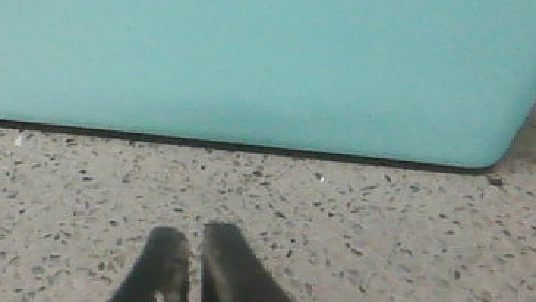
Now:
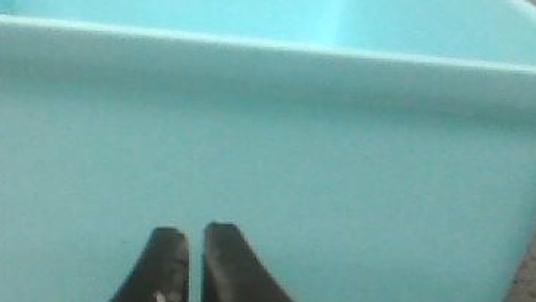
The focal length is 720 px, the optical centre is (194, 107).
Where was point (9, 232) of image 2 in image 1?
[3, 14]
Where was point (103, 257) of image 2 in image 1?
[106, 44]
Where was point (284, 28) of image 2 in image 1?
out of view
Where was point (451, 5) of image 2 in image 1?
out of view
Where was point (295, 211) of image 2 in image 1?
out of view
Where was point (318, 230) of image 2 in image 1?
[344, 16]
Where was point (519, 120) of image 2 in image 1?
out of view
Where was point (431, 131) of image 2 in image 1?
out of view
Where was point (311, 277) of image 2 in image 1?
[332, 70]
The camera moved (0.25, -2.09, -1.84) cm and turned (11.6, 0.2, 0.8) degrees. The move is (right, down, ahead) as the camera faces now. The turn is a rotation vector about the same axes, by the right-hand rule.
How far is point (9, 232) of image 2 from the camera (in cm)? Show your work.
Same point in image 1: (3, 14)
Lens distortion: small
With the camera's turn undone = (3, 14) rotated by (-11.6, -0.2, -0.8) degrees = (1, 163)
Parallax in y = 163 − 232 = -69 px
Pixels from centre = 163 − 107 = 56 px
Depth = (focal length × move down − pixels from centre × move ahead) ÷ parallax = (720 × (-2.09) − 56 × (-1.84)) ÷ (-69) = (-1504.8 − (-103.04)) ÷ (-69) = -1401.76 ÷ (-69) = 20.3 cm
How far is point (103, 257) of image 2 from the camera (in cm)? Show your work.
Same point in image 1: (106, 44)
Lens distortion: small
With the camera's turn undone = (106, 44) rotated by (-11.6, -0.2, -0.8) degrees = (103, 192)
Parallax in y = 192 − 257 = -65 px
Pixels from centre = 192 − 107 = 85 px
Depth = (focal length × move down − pixels from centre × move ahead) ÷ parallax = (720 × (-2.09) − 85 × (-1.84)) ÷ (-65) = (-1504.8 − (-156.4)) ÷ (-65) = -1348.4 ÷ (-65) = 20.7 cm
